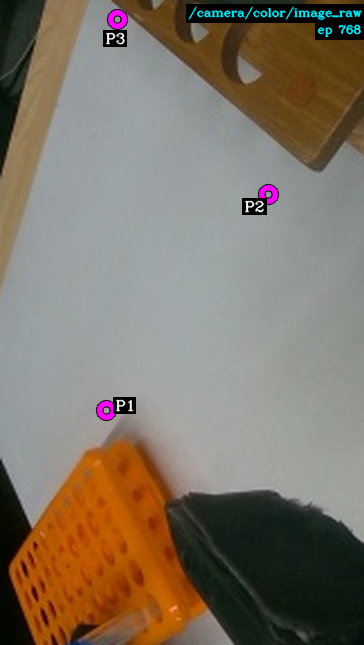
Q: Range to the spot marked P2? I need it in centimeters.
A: 26.2cm
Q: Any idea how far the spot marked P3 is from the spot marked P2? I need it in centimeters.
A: 17.9cm
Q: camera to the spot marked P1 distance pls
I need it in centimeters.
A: 40.6cm
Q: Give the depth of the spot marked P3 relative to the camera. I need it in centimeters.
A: 32.6cm
